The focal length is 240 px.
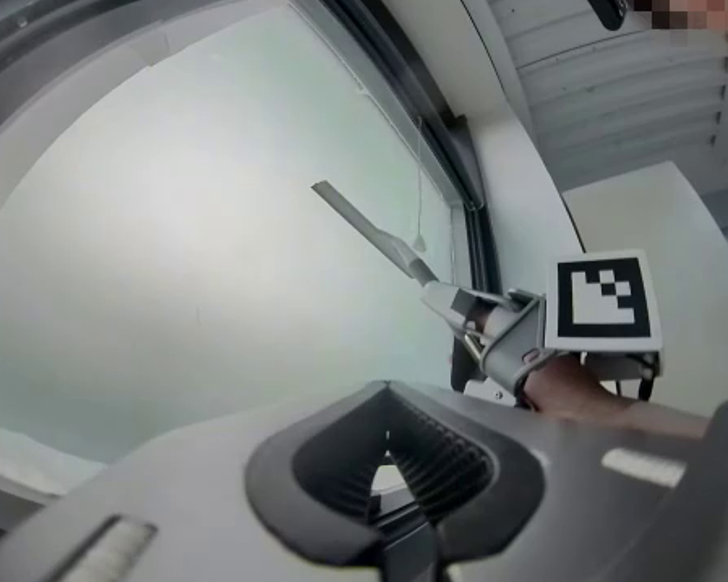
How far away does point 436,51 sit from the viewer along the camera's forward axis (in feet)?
2.541

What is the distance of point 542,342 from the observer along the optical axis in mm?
111

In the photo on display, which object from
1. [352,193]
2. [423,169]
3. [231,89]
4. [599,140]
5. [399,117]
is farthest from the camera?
[599,140]

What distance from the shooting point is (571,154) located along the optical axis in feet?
4.165

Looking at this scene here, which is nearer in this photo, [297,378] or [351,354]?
[297,378]

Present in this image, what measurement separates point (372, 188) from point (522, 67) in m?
1.481

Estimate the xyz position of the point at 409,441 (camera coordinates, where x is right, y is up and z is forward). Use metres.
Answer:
(0.017, -0.062, 0.091)

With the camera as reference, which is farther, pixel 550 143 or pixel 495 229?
pixel 550 143

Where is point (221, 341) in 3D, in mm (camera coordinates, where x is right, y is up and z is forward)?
(-115, -41, 185)

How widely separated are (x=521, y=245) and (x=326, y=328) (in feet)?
2.094

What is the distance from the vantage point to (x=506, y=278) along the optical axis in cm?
62.6

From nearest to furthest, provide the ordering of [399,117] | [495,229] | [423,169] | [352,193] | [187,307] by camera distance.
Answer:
[187,307], [352,193], [399,117], [423,169], [495,229]

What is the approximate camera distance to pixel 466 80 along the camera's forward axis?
862 mm

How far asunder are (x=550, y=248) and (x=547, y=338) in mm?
631

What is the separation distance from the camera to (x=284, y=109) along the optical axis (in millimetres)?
271

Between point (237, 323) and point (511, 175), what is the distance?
3.103ft

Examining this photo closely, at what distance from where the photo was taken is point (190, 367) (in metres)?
0.163

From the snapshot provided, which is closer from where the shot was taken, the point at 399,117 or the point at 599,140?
the point at 399,117

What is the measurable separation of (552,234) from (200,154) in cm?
78.6

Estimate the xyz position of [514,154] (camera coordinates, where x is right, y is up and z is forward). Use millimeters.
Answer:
(578, 525, 755)

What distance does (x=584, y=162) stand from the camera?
4.221 feet

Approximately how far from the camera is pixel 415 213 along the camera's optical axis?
1.717 ft

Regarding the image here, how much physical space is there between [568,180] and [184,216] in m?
2.362
